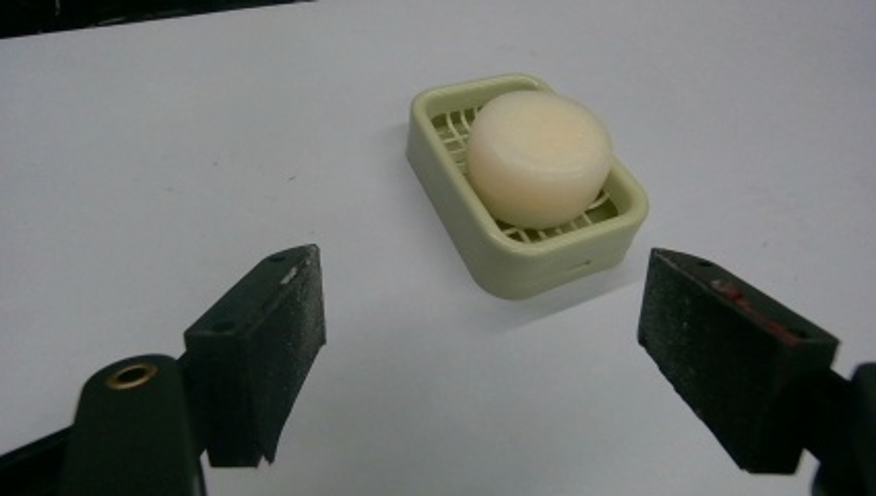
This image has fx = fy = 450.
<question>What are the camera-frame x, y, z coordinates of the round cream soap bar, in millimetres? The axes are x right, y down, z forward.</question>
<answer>(43, -39, 192)</answer>
